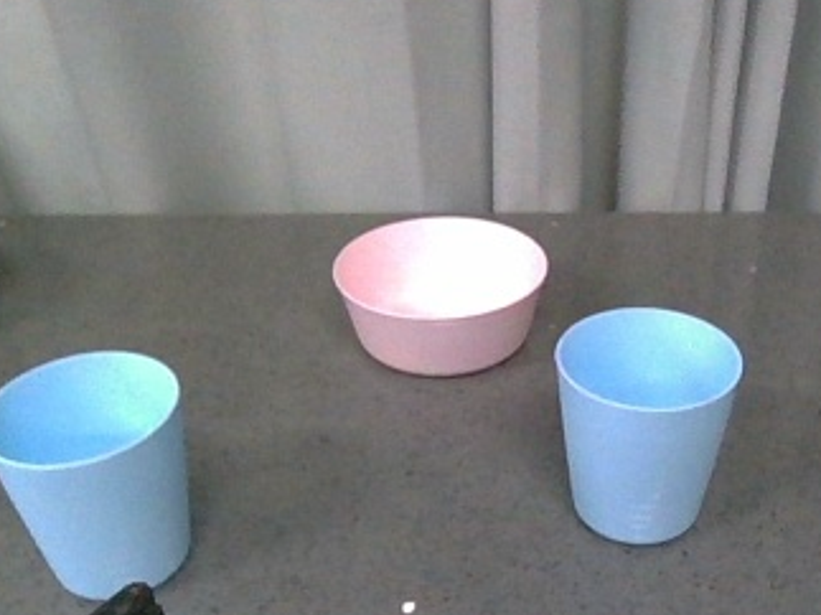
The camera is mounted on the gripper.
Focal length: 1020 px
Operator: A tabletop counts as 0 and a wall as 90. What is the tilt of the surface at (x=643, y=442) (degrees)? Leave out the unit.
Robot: 80
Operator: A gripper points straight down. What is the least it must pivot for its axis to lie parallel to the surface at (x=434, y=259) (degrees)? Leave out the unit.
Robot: 30
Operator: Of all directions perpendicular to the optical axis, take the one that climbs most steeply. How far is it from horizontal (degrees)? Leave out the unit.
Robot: 61
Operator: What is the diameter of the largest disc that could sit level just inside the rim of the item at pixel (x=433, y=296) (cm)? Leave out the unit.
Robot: 11.2
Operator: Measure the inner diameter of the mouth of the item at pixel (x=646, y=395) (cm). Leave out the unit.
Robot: 7.1
